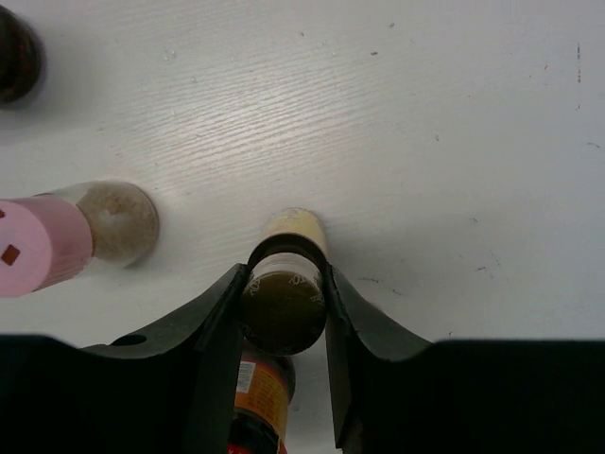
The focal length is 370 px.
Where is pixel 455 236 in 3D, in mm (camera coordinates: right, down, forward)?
(113, 3, 273)

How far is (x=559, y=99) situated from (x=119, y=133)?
315 mm

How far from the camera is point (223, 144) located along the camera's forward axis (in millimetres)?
266

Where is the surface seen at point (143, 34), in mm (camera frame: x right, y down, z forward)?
(-111, -138, 256)

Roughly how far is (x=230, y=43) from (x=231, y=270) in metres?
0.191

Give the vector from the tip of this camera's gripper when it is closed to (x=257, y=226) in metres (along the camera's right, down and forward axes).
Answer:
(-0.027, -0.021, 0.124)

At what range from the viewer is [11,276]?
170 millimetres

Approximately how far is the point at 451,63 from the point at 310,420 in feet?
0.944

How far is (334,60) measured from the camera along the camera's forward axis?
257mm

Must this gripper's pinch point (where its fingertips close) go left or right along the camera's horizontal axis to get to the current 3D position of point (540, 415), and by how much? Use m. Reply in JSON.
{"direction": "right", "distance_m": 0.026}

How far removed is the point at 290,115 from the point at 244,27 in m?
0.068

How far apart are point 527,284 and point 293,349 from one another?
231 mm

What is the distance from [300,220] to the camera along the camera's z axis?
0.211 metres

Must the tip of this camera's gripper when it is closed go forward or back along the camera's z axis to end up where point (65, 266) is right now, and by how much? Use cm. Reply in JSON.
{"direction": "forward", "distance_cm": 3.0}

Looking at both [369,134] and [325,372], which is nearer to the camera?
[369,134]

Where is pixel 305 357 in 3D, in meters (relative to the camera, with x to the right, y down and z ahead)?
(0.002, 0.097, 0.287)

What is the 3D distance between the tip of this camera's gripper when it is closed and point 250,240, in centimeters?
13.0

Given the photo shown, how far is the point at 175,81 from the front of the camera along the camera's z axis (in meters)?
0.260

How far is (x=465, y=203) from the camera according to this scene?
0.270m

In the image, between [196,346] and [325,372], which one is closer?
[196,346]

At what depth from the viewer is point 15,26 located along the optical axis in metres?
0.239

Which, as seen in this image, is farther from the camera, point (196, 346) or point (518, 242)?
point (518, 242)

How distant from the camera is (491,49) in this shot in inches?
10.04

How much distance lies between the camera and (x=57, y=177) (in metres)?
0.270

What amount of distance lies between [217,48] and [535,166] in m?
0.242
